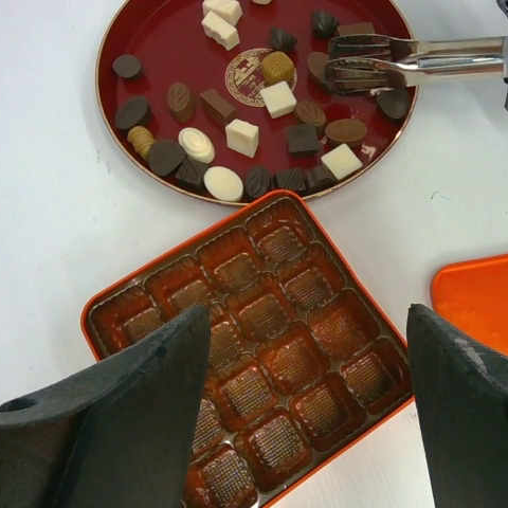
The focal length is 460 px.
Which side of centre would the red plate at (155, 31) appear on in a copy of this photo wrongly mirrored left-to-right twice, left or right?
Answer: Left.
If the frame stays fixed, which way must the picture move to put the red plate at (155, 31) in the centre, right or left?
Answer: Right.
